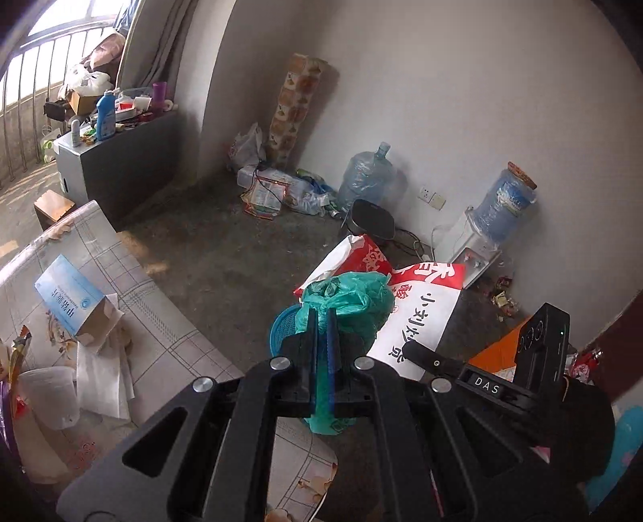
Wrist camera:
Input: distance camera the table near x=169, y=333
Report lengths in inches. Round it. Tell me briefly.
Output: 10 inches, roughly.
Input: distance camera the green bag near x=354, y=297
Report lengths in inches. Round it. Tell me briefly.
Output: 5 inches, roughly.
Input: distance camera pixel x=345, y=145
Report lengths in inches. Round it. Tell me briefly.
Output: 57 inches, roughly.
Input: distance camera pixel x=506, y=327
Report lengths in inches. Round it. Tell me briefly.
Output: 51 inches, roughly.
